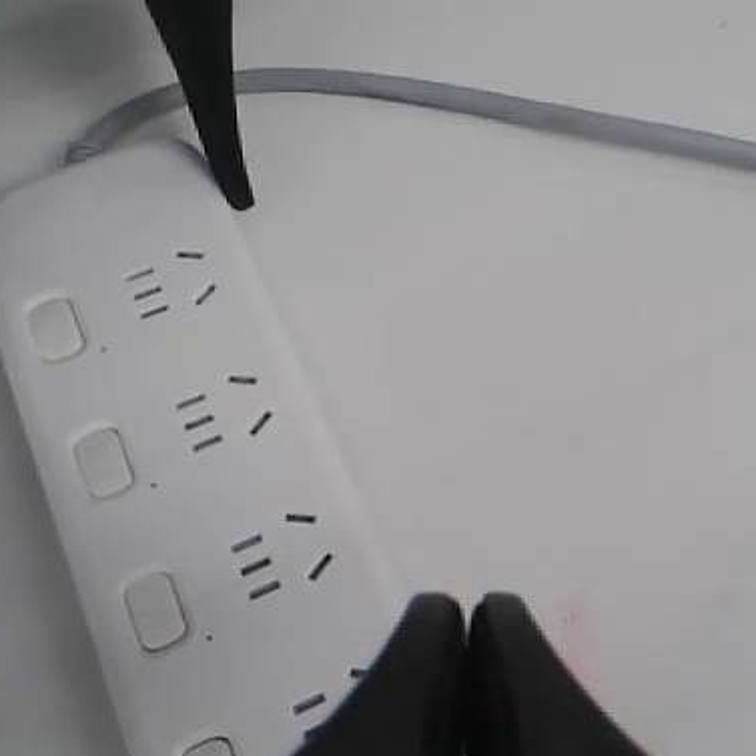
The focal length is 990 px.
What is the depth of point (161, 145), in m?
0.295
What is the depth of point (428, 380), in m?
0.296
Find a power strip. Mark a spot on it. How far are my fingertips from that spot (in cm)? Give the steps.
Where the fingertips would meet: pixel (464, 720), depth ≈ 12.0 cm
Power strip: pixel (239, 590), depth ≈ 24.1 cm
Ahead = object depth - fingertip depth = 24.1 - 12.0 = 12.1 cm
Right of the fingertips ≈ -5.3 cm
Down from the fingertips ≈ 0.2 cm
Straight-line distance = √(ahead² + right² + down²) = √(12.1² + (-5.3)² + 0.2²) = 13.2 cm
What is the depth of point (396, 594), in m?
0.252
